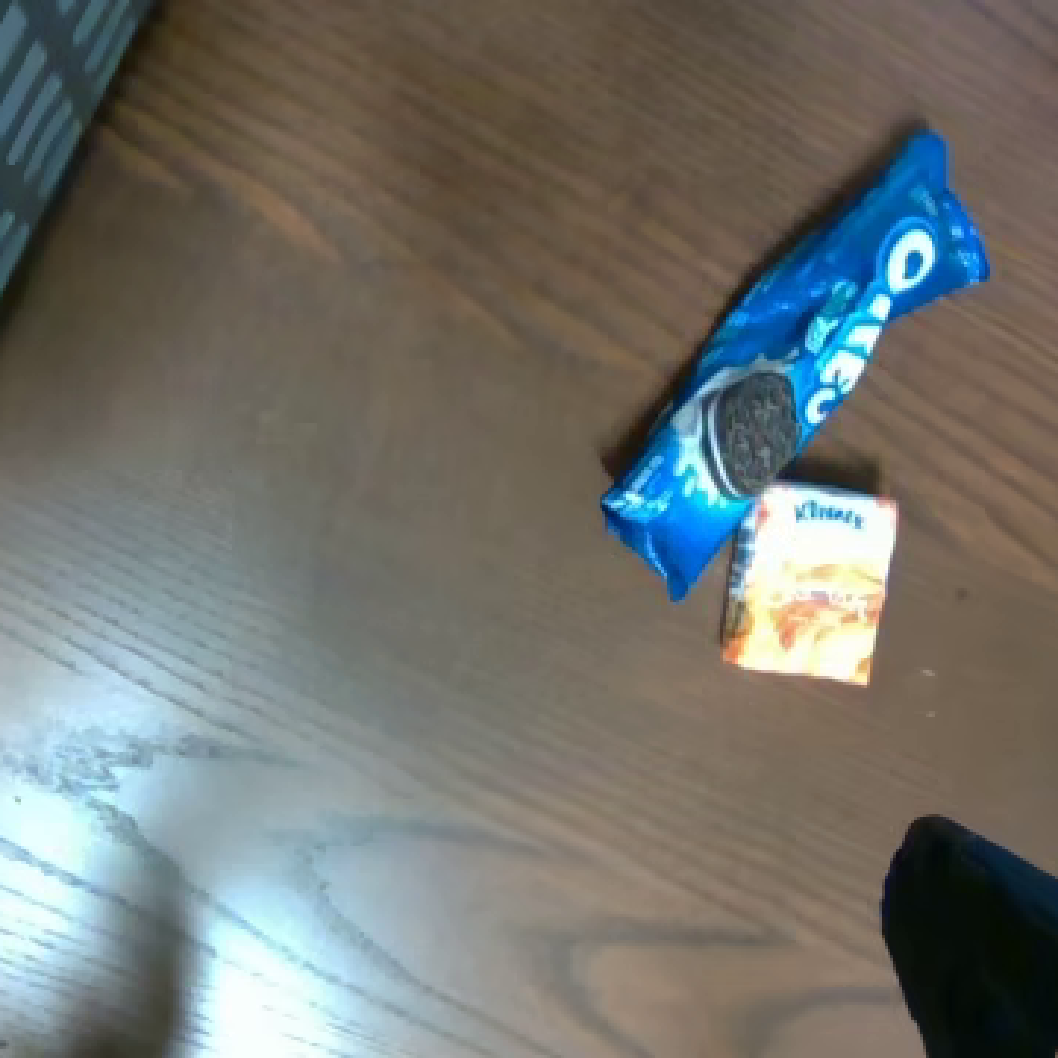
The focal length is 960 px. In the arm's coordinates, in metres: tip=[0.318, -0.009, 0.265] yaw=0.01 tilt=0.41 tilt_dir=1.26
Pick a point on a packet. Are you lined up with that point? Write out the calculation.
Packet: pixel (894, 260)
Going straight down, the gripper lands at: (326, 573)
Error right in the image: about 0.199 m
Error up in the image: about 0.115 m
Image right, in the arm's axes = (cos(yaw), sin(yaw)) = (cos(0.01), sin(0.01)) = (1.000, 0.010)
Image up, in the arm's axes = (-sin(yaw), cos(yaw)) = (-0.010, 1.000)
Move = error right * image right + error up * image up = 0.199 * (1.000, 0.010) + 0.115 * (-0.010, 1.000) = (0.198, 0.117) m
Goal = tip + move = (0.318, -0.009) + (0.198, 0.117) = (0.516, 0.108) m
Length of the move = sqrt(0.198^2 + 0.117^2) = 0.230 m
Lined up (within 0.02 m)? 0.230 >= 0.02, so no
